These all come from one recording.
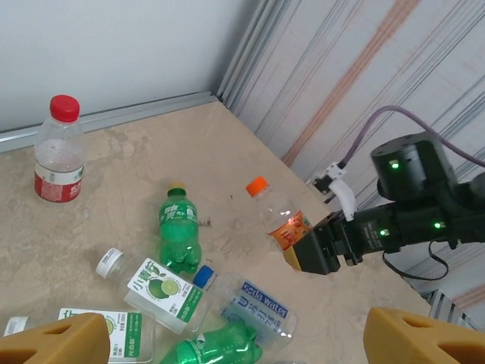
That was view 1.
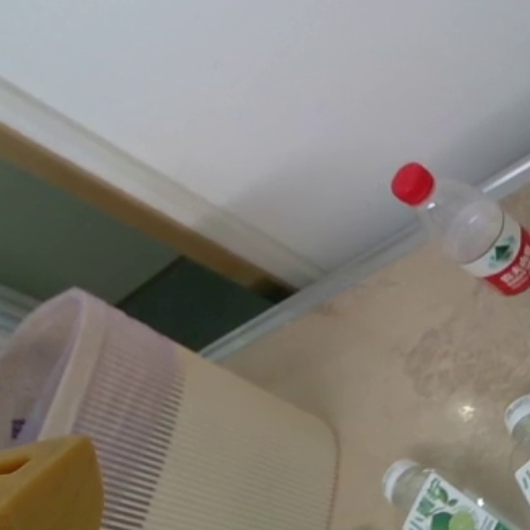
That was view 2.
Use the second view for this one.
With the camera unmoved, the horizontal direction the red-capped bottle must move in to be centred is left.
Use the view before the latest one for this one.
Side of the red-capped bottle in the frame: left.
